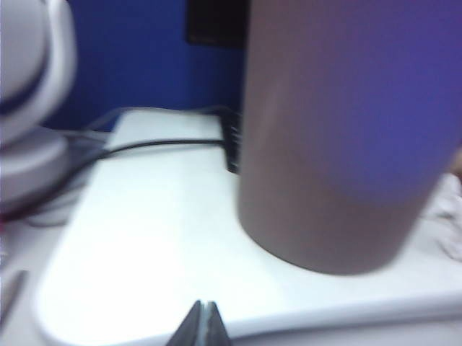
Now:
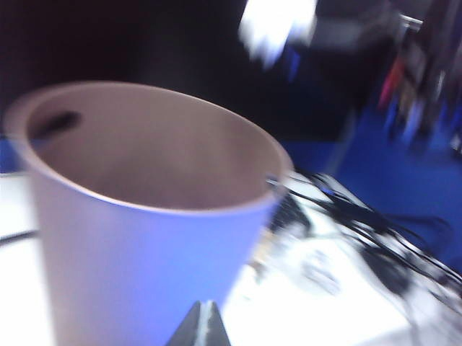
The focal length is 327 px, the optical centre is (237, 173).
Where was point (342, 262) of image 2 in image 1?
out of view
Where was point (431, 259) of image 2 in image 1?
out of view
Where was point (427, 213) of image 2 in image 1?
out of view
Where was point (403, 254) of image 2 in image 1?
out of view
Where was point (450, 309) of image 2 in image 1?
out of view
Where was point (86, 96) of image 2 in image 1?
out of view
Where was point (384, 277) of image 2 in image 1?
out of view
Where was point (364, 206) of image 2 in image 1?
out of view
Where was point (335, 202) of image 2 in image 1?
out of view
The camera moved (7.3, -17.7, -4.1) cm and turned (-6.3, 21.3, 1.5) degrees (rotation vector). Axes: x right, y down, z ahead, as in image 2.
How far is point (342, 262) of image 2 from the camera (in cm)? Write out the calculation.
Match in image 1: out of view, so can't triangulate
Depth by eye ~ 58.6 cm
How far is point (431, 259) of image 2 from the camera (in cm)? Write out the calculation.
Match in image 1: out of view, so can't triangulate
Depth by eye ~ 70.5 cm
